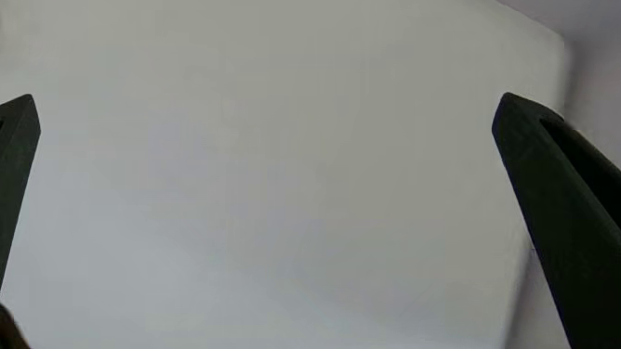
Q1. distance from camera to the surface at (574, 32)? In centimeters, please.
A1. About 79.9 centimeters.

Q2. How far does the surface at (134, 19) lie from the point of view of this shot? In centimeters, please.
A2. About 62.0 centimeters.

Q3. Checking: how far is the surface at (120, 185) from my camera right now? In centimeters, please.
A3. About 55.0 centimeters.

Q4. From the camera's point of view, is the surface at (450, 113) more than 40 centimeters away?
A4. Yes.

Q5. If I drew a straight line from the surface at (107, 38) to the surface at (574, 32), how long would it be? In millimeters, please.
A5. About 572 millimeters.

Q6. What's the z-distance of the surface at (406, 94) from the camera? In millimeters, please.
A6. About 707 millimeters.

